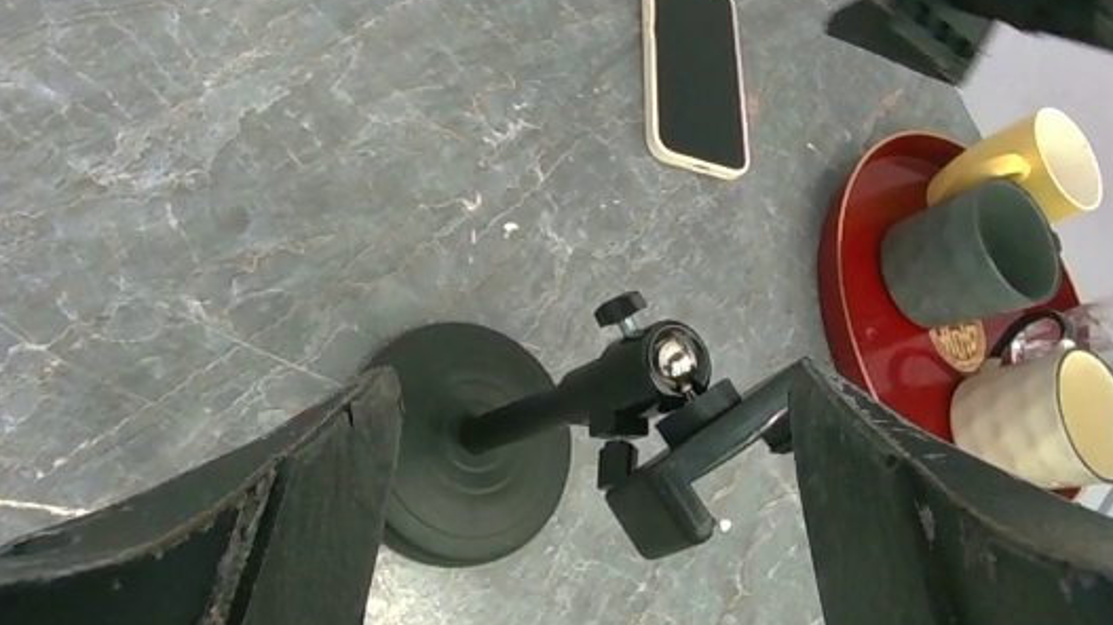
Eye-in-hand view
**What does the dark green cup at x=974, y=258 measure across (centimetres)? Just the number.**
8.2

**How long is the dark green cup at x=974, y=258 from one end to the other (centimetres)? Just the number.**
11.6

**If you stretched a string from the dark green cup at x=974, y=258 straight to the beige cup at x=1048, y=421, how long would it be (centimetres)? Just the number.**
11.2

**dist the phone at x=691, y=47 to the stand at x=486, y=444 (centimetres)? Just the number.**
31.6

